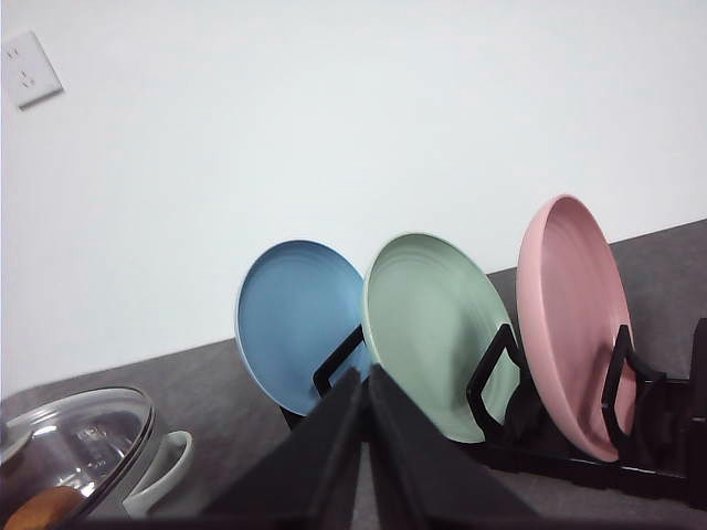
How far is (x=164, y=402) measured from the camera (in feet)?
2.459

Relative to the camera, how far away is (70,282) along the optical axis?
0.908m

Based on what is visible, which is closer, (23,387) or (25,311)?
(25,311)

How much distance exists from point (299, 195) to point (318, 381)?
1.165ft

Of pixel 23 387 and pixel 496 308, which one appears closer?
pixel 496 308

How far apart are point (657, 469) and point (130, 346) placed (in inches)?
34.24

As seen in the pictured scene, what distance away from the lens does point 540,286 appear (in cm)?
32.2

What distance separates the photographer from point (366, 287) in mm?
421

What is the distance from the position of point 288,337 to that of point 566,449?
0.298 metres

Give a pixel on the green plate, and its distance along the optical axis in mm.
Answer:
[435, 325], 492 mm

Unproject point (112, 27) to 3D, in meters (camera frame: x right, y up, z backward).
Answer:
(-0.373, 0.352, -0.746)

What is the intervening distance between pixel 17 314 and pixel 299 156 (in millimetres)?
643

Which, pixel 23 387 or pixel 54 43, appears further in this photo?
pixel 23 387

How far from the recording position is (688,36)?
0.625 metres

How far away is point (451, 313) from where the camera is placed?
51.2 centimetres

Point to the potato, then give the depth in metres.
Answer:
(44, 508), 0.413 metres

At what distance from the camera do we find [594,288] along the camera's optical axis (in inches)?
18.08

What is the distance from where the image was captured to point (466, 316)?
52.1 cm

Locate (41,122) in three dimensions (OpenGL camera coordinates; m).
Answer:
(-0.521, 0.230, -0.812)
